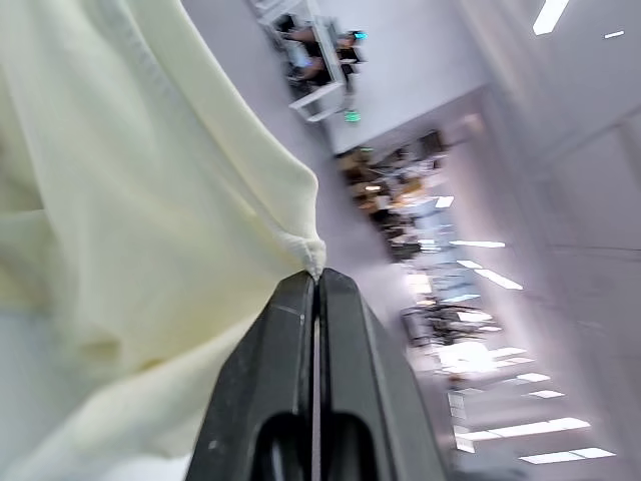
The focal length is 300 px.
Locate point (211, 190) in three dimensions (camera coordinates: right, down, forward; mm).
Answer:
(-39, -24, 109)

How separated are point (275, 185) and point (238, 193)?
15mm

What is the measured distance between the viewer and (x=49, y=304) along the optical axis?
21.1 centimetres

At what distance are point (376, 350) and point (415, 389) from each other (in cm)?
1.0

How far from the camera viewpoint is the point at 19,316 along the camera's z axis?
197mm

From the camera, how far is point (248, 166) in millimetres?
98

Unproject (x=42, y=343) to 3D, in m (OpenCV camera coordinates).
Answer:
(-0.186, 0.057, 0.202)

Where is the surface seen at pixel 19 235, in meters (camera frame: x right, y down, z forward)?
(-0.197, -0.014, 0.197)

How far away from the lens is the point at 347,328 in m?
0.067

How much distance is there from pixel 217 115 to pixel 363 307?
77mm

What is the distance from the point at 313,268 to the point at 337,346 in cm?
3.1

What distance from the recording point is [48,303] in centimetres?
21.1

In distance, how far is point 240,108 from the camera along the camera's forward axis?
97 mm

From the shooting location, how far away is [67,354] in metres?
0.206

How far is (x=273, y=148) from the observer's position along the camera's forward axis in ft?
0.315

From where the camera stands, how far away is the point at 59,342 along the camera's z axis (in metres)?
0.209
